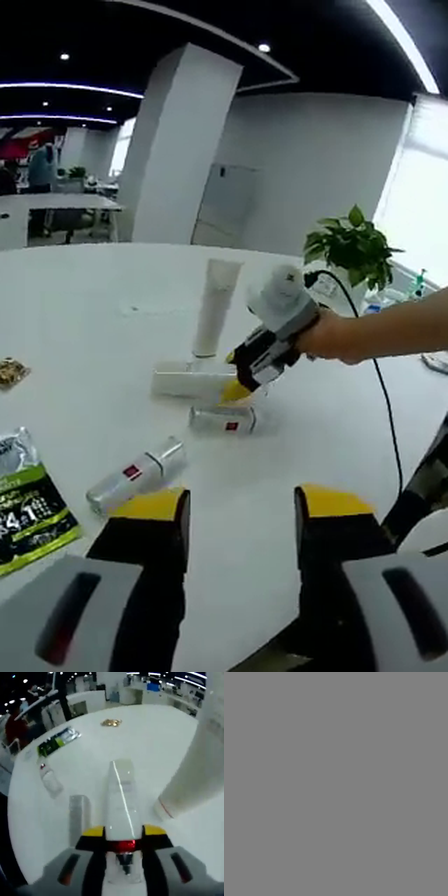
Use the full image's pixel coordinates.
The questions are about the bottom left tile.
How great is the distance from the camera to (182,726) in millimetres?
302

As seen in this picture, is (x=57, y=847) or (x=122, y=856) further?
(x=57, y=847)

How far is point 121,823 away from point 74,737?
292 mm

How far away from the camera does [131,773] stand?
0.14 metres

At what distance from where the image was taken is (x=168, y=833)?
0.12 metres

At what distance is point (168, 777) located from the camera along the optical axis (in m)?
0.17

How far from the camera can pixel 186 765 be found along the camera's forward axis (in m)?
0.06

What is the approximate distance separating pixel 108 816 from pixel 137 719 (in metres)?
0.38

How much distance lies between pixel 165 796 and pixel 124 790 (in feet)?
0.17

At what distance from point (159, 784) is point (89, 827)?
0.475 ft

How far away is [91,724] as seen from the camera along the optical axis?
1.029 feet

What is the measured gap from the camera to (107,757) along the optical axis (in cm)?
21.1

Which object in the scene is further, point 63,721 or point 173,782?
point 63,721

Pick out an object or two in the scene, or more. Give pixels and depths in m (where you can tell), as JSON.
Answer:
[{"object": "small silvery bottle", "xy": [79, 814], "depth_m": 0.126}, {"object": "tall white tube", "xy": [207, 756]}, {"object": "small gold packet", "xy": [111, 722], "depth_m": 0.304}, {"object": "red cap", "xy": [43, 766], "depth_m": 0.179}, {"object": "white table", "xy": [95, 751], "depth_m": 0.225}, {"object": "green sachet", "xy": [56, 742], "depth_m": 0.270}]

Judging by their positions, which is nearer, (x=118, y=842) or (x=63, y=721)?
(x=118, y=842)

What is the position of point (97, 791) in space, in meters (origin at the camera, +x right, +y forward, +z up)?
(-0.026, 0.171, -0.013)

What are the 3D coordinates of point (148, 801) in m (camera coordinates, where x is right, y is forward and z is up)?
(0.060, 0.155, -0.029)

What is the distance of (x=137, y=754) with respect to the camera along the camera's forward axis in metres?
0.21
